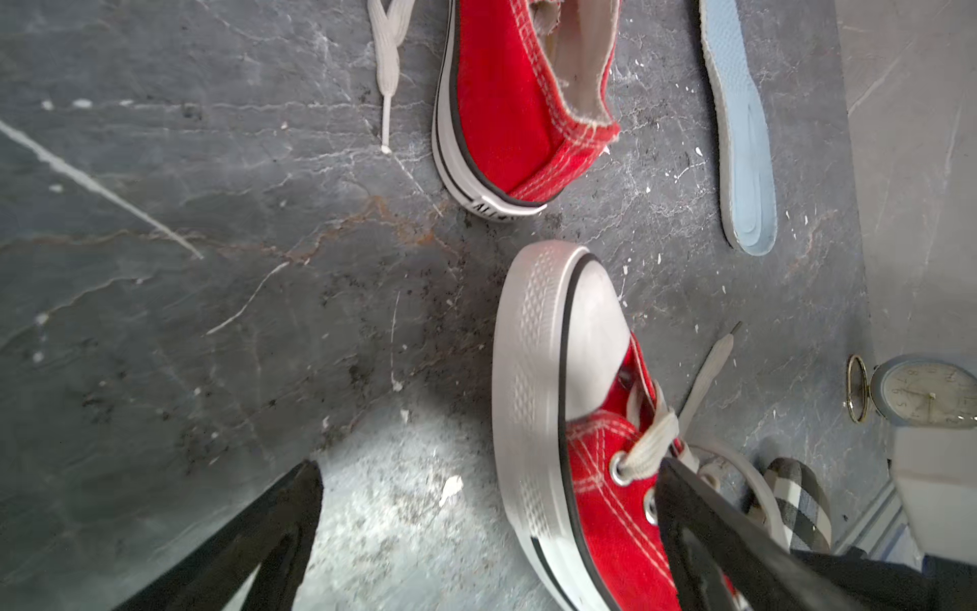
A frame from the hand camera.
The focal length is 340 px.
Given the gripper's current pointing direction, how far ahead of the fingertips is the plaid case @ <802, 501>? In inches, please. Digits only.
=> 4
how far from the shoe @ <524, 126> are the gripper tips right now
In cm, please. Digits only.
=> 10
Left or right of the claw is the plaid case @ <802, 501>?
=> right
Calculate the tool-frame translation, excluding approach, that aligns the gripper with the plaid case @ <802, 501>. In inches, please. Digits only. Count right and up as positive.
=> 9, -6
